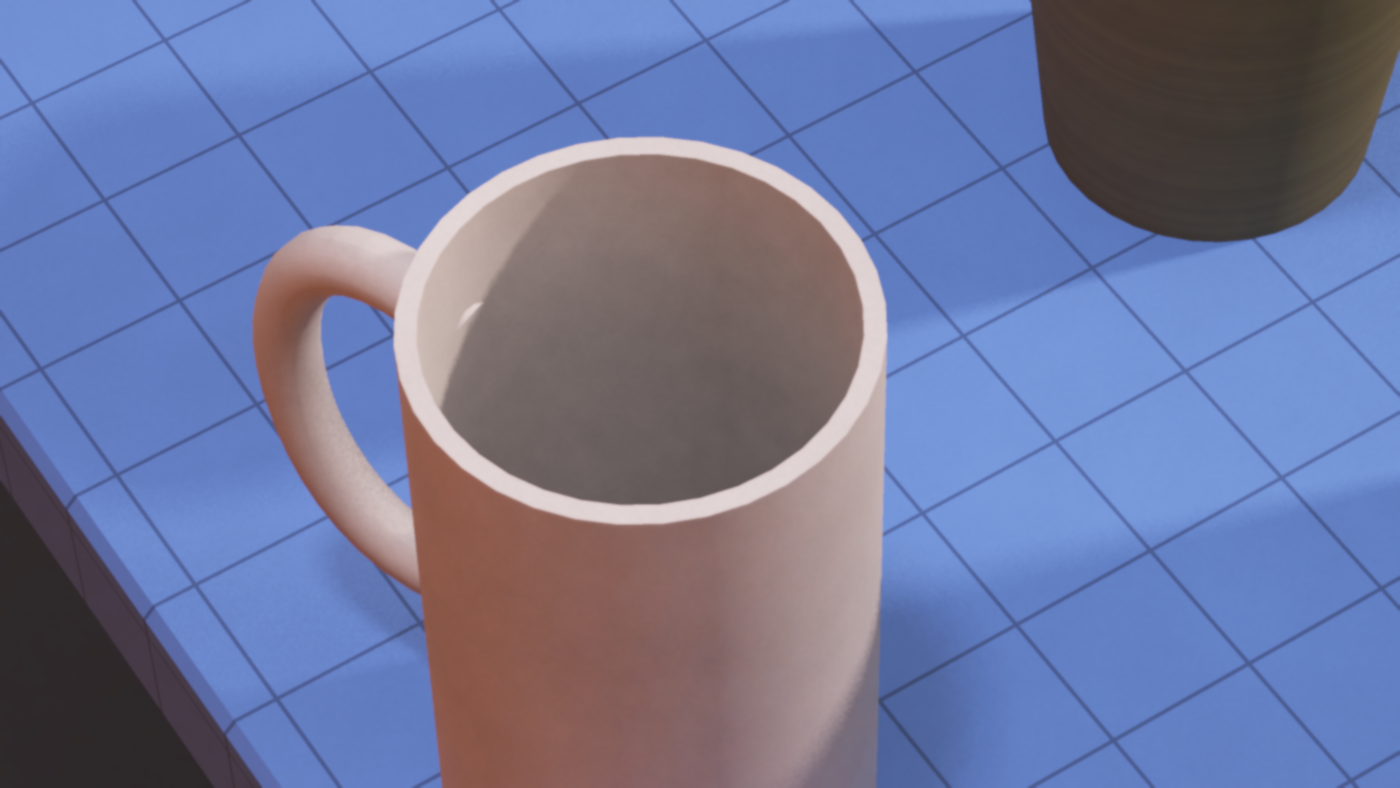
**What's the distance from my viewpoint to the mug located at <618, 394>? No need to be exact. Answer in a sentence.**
The distance between the lens and the mug located at <618, 394> is 700 millimetres.

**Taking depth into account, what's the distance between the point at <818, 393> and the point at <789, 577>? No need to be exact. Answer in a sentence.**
As the crow flies, the point at <818, 393> to the point at <789, 577> is 47 millimetres.

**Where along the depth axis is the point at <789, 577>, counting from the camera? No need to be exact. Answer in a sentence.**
The photo places the point at <789, 577> at a depth of 640 millimetres.

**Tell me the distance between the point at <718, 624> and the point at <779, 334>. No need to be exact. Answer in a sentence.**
The distance separating the point at <718, 624> and the point at <779, 334> is roughly 56 millimetres.

